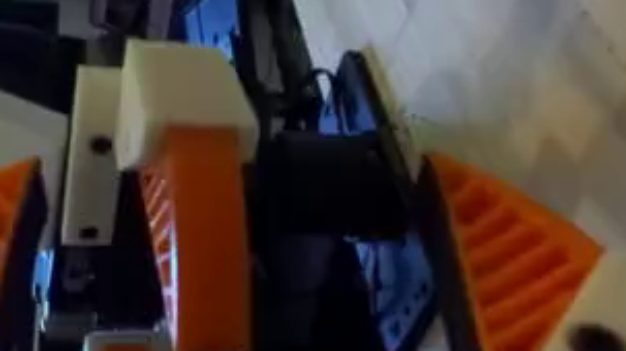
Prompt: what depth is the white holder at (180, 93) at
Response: I'd say 21.3 centimeters.

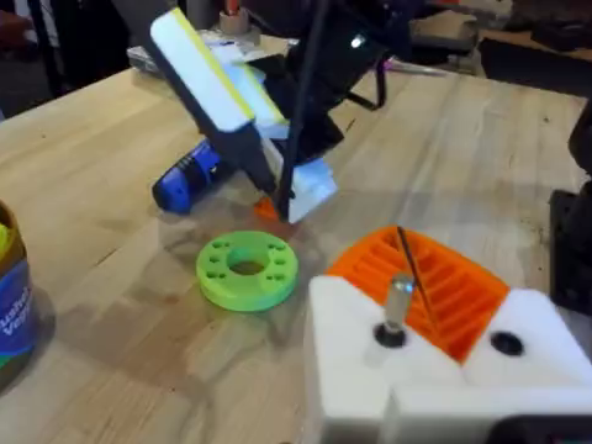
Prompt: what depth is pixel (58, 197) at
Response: I'd say 48.2 centimeters.

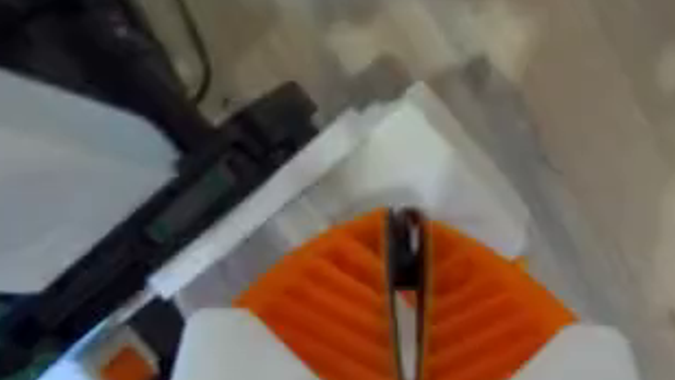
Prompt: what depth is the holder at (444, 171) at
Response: I'd say 21.0 centimeters.

